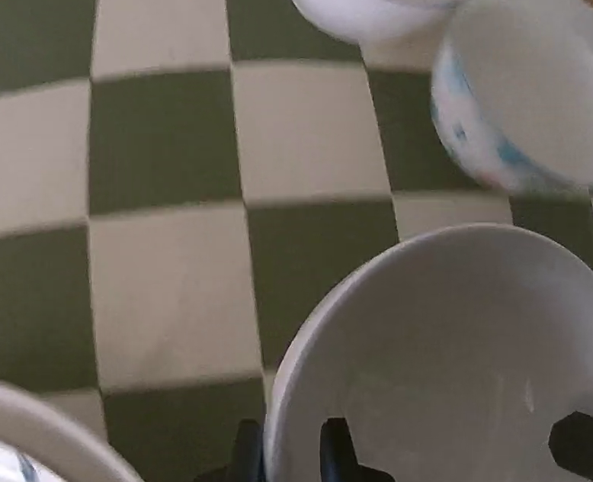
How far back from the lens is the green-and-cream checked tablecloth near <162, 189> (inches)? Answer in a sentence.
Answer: That's 8.5in.
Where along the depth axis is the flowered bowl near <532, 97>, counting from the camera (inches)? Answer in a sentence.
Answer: The camera is 8.3in from the flowered bowl near <532, 97>.
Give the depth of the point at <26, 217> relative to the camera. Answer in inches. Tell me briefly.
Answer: About 7.9in.
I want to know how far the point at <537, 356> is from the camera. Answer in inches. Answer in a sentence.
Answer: It's roughly 5.3in from the lens.
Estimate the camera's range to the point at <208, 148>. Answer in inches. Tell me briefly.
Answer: Depth: 8.8in.
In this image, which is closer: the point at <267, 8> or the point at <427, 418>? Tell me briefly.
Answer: The point at <427, 418>, I think.
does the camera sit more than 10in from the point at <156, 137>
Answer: no
